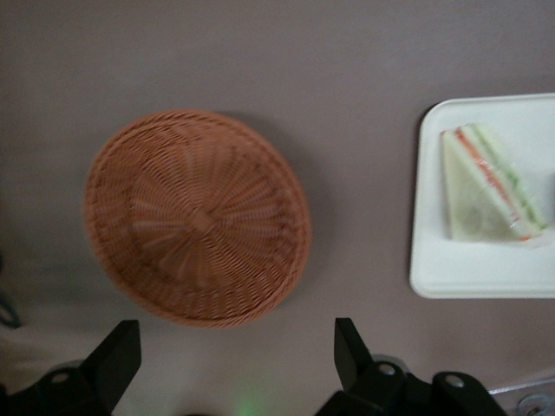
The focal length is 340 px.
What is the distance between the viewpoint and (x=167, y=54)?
41.0cm

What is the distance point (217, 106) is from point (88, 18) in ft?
0.603

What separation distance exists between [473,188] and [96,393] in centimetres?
45.0

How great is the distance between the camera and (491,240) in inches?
17.51

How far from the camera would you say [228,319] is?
46.5cm

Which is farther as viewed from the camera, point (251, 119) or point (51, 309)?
point (51, 309)

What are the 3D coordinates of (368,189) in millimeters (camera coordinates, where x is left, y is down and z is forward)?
(-116, -30, 441)

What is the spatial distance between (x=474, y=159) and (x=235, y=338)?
1.423 ft

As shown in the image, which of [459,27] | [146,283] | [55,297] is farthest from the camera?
[55,297]

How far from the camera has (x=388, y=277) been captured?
482mm

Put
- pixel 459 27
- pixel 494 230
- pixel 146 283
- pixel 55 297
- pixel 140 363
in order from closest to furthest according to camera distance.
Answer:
pixel 140 363
pixel 459 27
pixel 494 230
pixel 146 283
pixel 55 297

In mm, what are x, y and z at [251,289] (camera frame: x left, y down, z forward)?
(40, 108, 476)

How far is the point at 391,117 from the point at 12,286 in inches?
25.33

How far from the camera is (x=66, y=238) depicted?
51.4cm

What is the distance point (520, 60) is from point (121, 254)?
551 millimetres

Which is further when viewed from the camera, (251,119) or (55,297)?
(55,297)

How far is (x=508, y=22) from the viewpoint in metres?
0.365

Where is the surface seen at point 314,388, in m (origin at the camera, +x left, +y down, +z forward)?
(-0.058, 0.297, 0.563)

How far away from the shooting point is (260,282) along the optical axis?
471 millimetres

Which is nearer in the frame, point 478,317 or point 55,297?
point 478,317

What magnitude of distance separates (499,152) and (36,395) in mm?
476

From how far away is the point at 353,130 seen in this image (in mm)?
419

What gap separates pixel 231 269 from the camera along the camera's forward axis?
0.481 metres
